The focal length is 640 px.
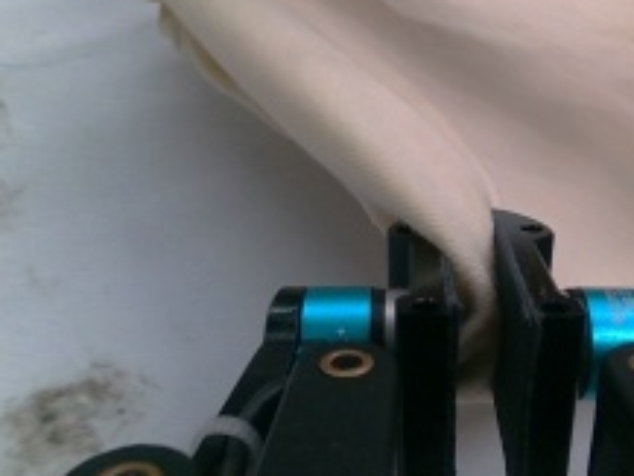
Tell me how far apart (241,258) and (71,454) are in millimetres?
68

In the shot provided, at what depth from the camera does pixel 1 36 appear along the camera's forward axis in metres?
0.250

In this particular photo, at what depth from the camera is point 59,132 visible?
0.221 metres

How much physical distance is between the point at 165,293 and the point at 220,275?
16 millimetres

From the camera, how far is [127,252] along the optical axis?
19.3cm

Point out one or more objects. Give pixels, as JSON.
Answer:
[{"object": "cloth", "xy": [606, 97]}]

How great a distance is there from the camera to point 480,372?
3.82 inches

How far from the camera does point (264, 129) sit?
22.8cm

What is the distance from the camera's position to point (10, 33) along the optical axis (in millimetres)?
251

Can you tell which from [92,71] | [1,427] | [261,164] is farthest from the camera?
[92,71]

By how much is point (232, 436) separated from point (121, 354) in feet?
0.373

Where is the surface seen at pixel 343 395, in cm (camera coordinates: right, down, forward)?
(0.3, 1.7, 6.6)

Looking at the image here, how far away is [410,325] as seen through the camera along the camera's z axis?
0.259 feet

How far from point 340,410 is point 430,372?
20mm

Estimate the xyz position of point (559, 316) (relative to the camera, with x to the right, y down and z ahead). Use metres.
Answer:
(0.030, 0.010, 0.074)

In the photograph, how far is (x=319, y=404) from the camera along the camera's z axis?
6.5cm

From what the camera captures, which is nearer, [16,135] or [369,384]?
[369,384]

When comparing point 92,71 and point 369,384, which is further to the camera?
point 92,71
